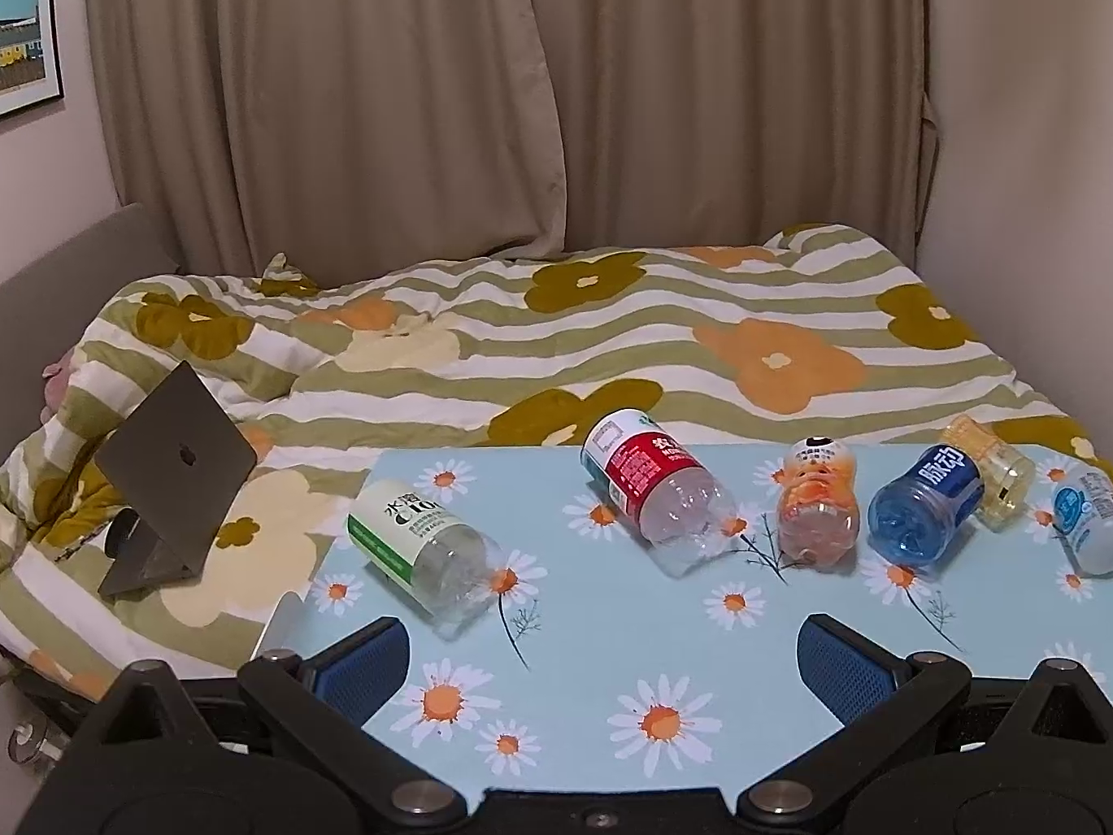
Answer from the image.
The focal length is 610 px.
Q1. The laptop vs the white bottle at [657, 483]: which one is larger in actual size?
A1. The laptop.

Q2. Quick one: is the white bottle closer to the lens than the laptop, or farther?
A2. Closer.

Q3. If the white bottle stays put, which way does the laptop go to reach it, right or left?
A3. Right.

